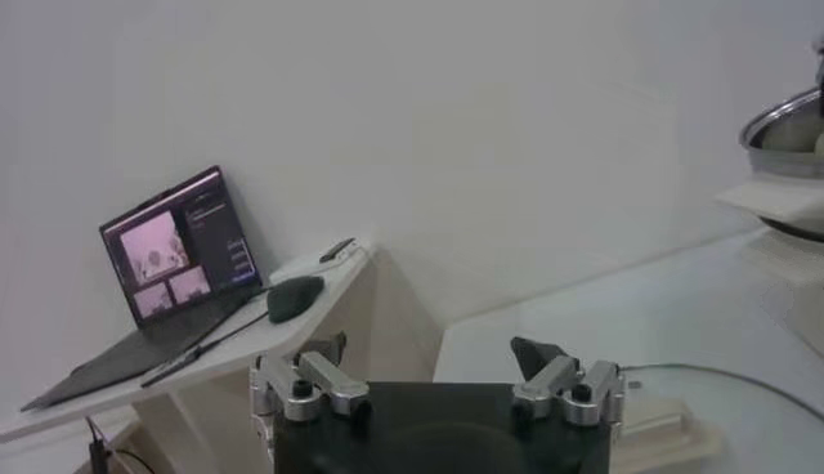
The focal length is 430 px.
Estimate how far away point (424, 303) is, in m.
0.817
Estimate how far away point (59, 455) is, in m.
1.212
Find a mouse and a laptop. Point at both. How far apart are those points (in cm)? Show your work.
Mouse: pixel (294, 296), depth ≈ 56.9 cm
Laptop: pixel (174, 278), depth ≈ 88.2 cm
Gap across the image ≈ 34.1 cm
Depth gap = 88.2 - 56.9 = 31.3 cm
Distance = sqrt(gap across the image^2 + depth gap^2) = sqrt(34.1^2 + 31.3^2) = 46.3 cm
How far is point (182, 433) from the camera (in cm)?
86.2
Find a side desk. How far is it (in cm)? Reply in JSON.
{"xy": [291, 338], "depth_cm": 49.6}
